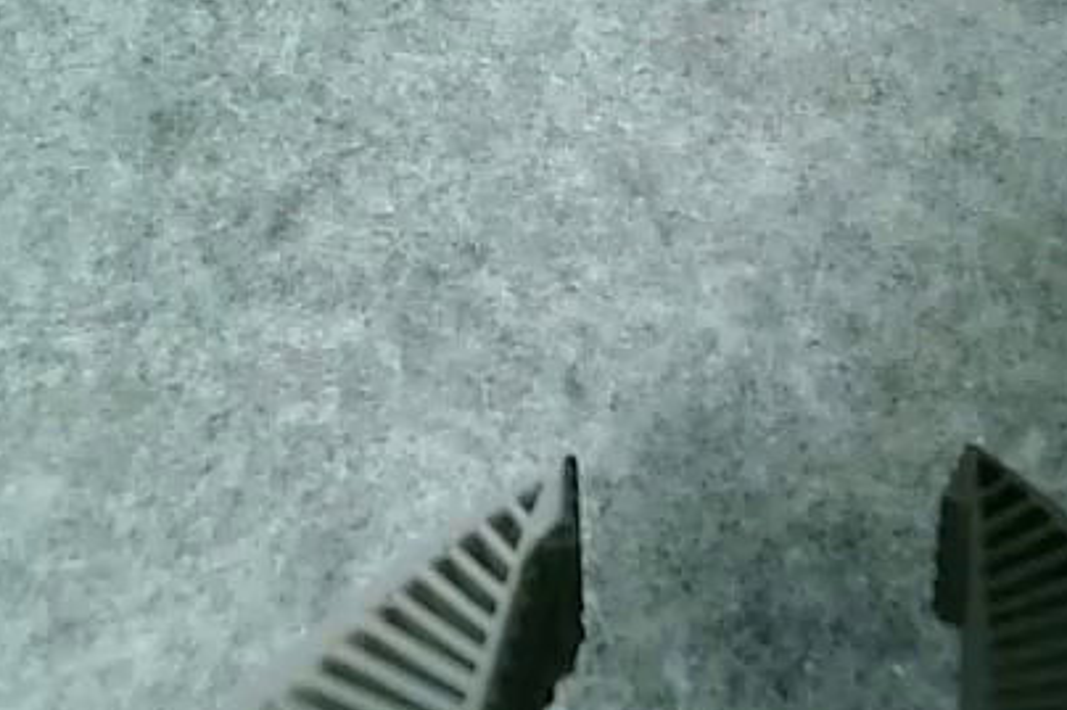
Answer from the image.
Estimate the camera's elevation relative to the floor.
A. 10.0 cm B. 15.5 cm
B
